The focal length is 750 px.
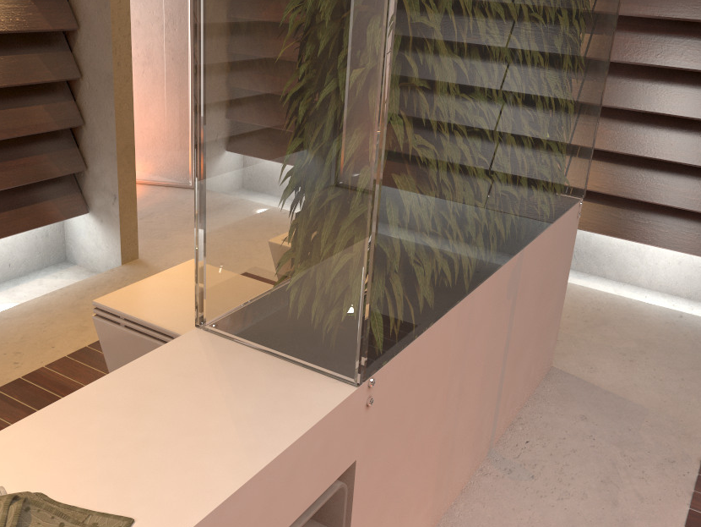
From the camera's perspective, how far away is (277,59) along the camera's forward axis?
113 cm

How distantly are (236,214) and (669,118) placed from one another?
99.6 inches

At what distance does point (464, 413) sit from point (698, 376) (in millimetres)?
1231

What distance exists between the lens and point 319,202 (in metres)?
1.17

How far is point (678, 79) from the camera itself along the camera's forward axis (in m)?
3.11

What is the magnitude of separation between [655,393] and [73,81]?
8.17 ft

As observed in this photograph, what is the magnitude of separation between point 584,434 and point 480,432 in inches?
17.3

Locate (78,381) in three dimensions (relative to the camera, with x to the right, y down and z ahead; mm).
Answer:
(-841, 365, 2319)

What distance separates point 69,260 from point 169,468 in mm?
2578

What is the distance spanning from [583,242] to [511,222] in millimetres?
2007

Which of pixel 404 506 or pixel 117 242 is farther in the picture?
pixel 117 242

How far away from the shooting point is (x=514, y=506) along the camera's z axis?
1922 mm

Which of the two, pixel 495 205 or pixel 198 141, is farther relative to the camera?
pixel 495 205

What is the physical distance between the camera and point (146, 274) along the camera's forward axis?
10.2 ft

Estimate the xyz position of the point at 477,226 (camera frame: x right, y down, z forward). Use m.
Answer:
(0.26, -0.08, 1.55)

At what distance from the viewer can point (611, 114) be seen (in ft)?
10.8

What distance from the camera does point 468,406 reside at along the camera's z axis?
6.01 ft

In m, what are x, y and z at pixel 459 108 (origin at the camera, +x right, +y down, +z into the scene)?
(0.19, -0.27, 1.32)

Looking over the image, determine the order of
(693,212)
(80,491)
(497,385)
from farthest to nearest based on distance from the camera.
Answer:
(693,212) → (497,385) → (80,491)

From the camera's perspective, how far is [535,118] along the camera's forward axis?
1728mm

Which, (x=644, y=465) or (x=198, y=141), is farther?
(x=644, y=465)

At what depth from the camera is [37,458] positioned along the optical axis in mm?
1014

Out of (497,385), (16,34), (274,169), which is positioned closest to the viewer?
(274,169)
